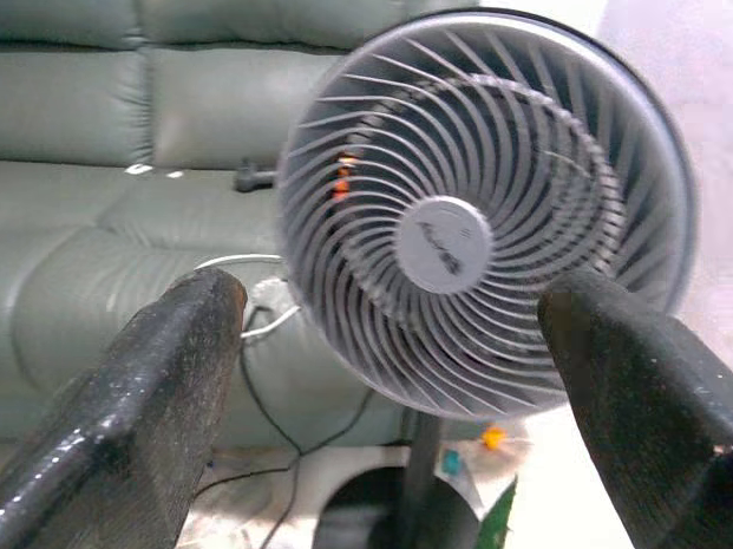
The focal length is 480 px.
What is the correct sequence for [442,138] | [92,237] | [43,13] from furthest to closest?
[43,13] > [92,237] > [442,138]

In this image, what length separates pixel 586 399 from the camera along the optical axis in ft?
0.28

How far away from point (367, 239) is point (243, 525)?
714mm

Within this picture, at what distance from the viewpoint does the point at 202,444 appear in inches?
3.10

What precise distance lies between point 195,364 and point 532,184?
218 millimetres

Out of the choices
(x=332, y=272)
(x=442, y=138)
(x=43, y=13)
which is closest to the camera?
(x=442, y=138)

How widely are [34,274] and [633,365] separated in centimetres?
77.6

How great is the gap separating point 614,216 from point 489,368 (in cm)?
11.6

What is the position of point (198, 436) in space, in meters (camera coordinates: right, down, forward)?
(-0.027, 0.026, 0.077)

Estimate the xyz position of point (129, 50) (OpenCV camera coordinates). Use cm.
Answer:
(-47.5, -44.9, 94.5)

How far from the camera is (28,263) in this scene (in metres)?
0.68

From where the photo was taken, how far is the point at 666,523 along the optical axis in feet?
0.21

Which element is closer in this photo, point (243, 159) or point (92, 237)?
point (92, 237)

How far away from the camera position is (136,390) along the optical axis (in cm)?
6.0

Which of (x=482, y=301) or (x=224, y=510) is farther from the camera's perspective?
(x=224, y=510)

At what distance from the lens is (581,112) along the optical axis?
23.3 cm

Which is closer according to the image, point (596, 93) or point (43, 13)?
point (596, 93)

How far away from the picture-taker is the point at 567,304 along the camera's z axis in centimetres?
9.2

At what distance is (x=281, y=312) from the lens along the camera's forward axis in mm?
616

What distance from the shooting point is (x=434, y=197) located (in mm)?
268

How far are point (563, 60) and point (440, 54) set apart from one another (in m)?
0.06

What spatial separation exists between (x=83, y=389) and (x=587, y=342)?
78mm

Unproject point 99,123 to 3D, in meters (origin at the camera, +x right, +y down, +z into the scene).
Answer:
(-0.533, -0.302, 0.946)
